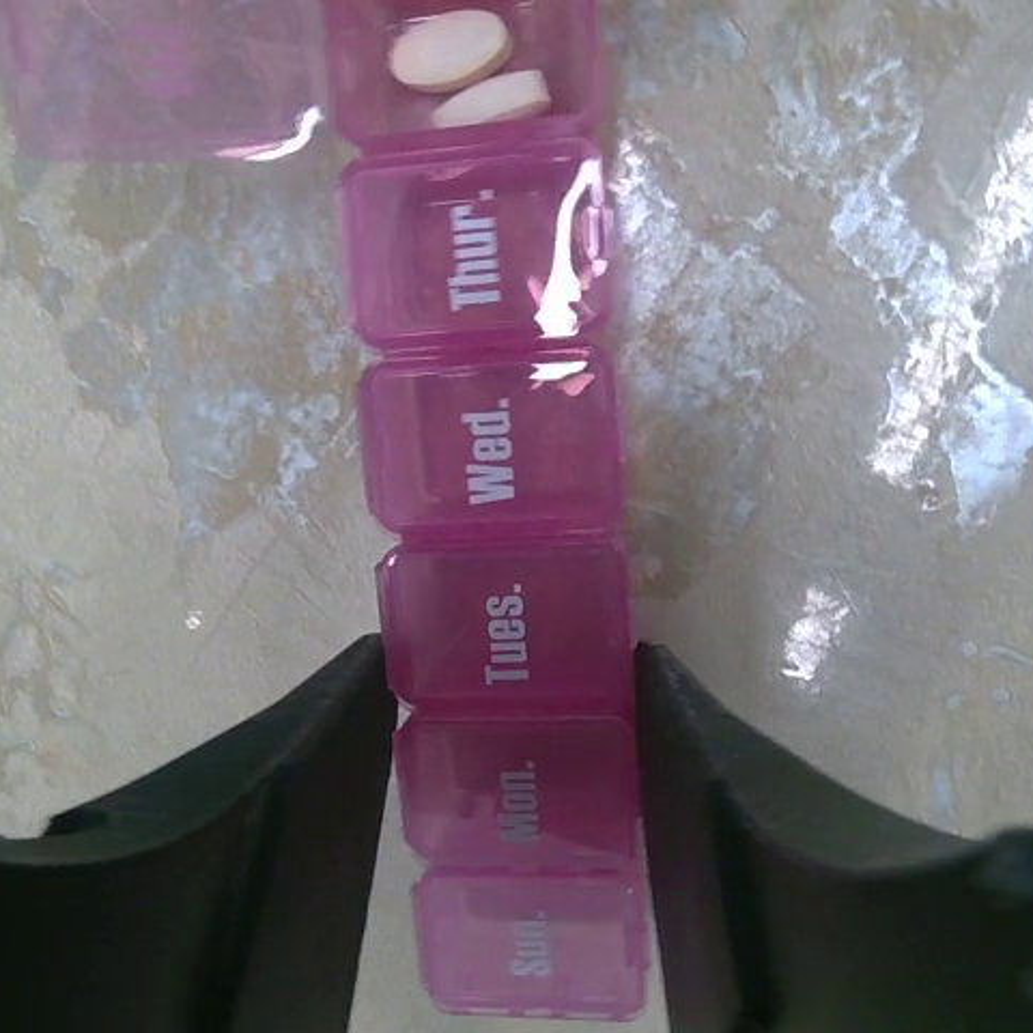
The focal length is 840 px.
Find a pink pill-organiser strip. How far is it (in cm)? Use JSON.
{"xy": [478, 224], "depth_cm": 11.8}
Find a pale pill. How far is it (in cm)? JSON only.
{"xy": [517, 95], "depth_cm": 12.4}
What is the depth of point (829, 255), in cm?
13.4
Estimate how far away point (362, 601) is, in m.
0.156
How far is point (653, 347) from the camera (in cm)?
14.0
